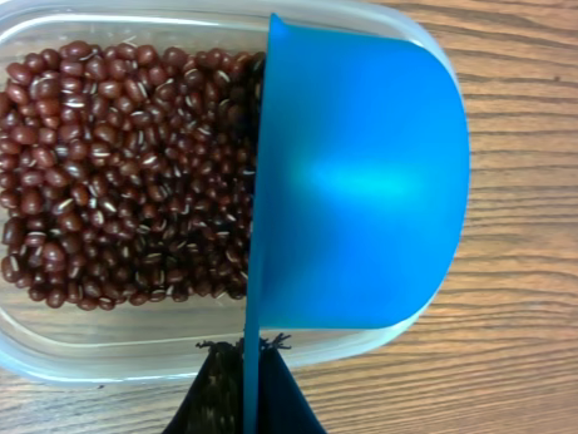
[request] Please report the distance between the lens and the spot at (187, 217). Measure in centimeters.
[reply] 14.4 cm
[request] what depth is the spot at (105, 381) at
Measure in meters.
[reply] 0.192 m
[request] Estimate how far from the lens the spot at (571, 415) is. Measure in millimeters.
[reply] 298 mm
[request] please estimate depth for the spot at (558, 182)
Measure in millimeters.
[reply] 251 mm
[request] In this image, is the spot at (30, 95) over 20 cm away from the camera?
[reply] no
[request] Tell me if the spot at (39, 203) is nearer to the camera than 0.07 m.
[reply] no
